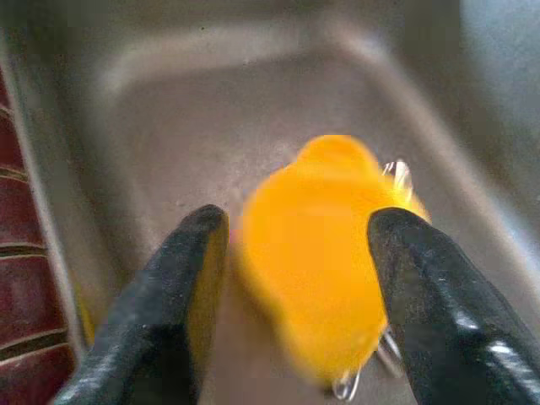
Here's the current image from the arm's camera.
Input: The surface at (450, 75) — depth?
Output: Approximately 293 mm
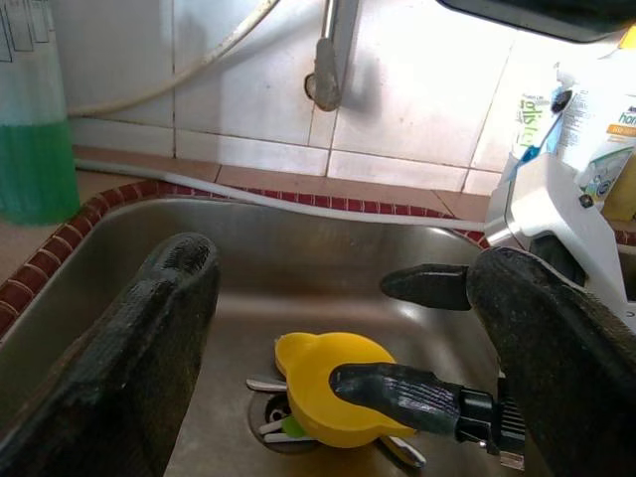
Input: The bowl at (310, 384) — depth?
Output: Approximately 357 mm
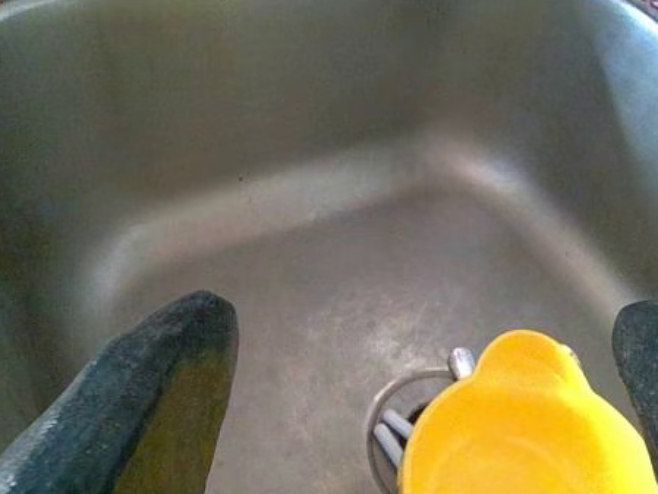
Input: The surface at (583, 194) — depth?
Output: Approximately 343 mm
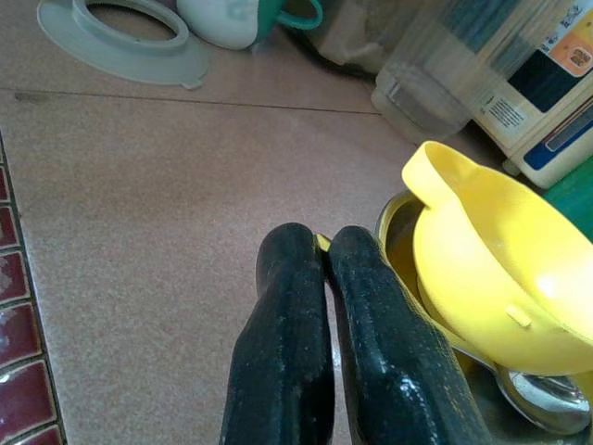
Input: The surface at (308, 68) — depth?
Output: Approximately 330 mm
